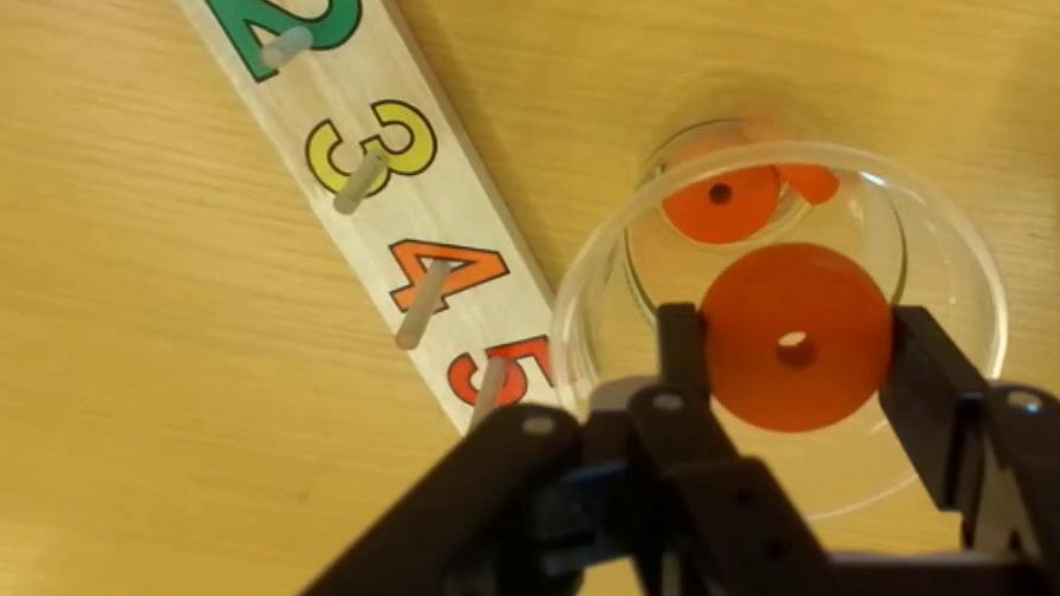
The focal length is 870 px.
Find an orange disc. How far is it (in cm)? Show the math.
Position in the image: (794, 304)
Opposite edges: (789, 244), (807, 430)
Apparent size = sqrt((807 - 789)**2 + (430 - 244)**2) = 187 px
True size ~ 3.6 cm
Distance = focal length * true size / apparent size = 870 * 3.6 / 187 = 16.7 cm
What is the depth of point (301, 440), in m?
0.331
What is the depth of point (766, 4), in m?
0.254
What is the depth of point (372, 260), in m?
0.281
